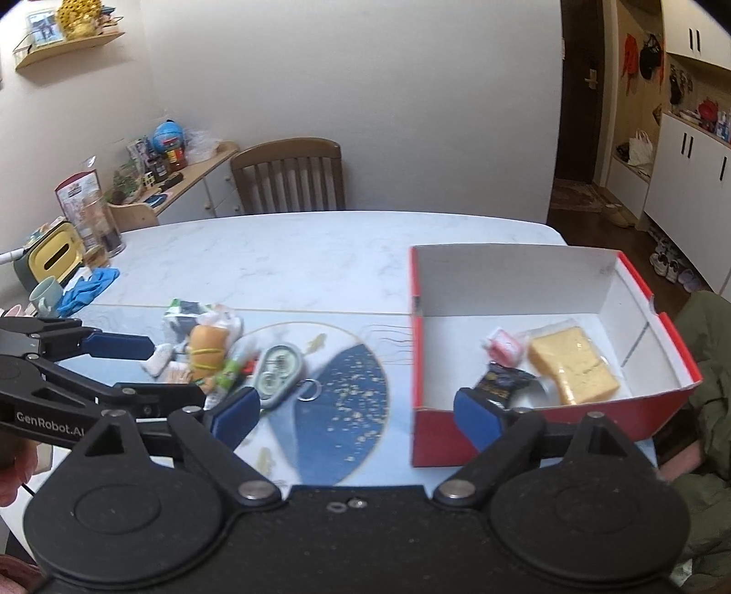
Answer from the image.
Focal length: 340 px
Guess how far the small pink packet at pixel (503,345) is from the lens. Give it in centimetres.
34.4 centimetres

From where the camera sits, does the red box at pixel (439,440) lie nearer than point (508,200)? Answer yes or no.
yes

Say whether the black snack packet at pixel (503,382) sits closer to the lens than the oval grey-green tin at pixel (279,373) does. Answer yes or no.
yes

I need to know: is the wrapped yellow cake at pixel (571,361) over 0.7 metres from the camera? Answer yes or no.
no

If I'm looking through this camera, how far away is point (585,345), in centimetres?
32.9 centimetres

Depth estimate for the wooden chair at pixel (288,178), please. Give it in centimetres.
125.4 centimetres

